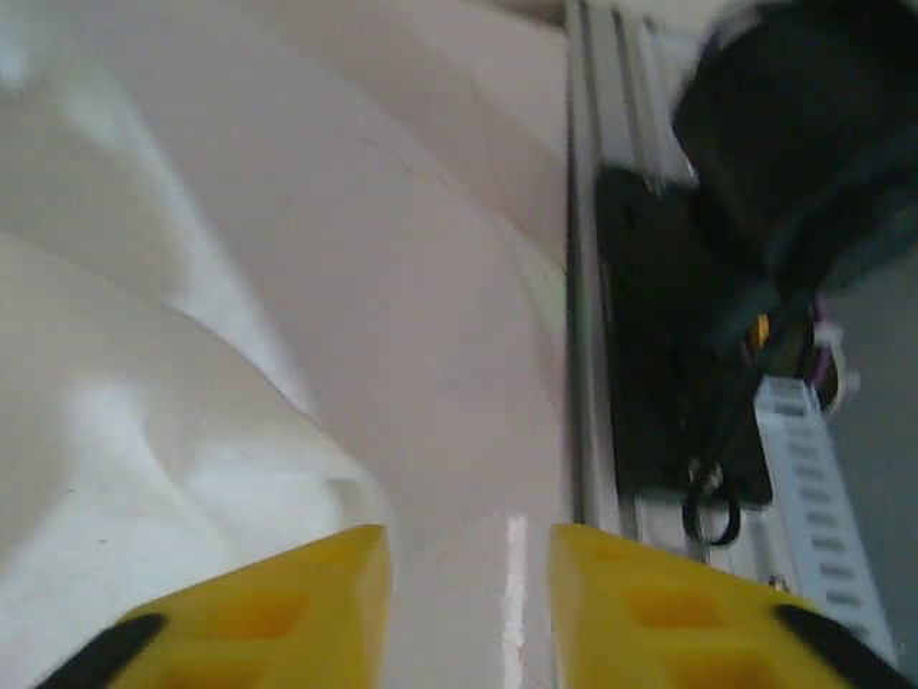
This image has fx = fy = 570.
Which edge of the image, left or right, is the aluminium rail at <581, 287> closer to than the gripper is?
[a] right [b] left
a
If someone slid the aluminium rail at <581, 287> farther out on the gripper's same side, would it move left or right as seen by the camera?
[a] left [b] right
b
